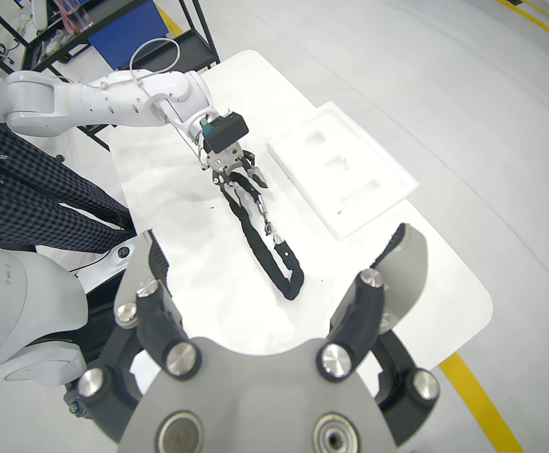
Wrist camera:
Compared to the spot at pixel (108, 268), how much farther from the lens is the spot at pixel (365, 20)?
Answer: About 0.785 m further away.
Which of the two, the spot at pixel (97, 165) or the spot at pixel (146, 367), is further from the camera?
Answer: That's the spot at pixel (97, 165).
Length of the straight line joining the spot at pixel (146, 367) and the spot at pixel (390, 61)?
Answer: 2.030 m or so.
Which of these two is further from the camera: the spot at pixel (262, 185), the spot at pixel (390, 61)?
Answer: The farther one is the spot at pixel (390, 61).
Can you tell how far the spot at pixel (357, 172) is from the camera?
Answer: The spot at pixel (357, 172) sits about 0.459 m away.
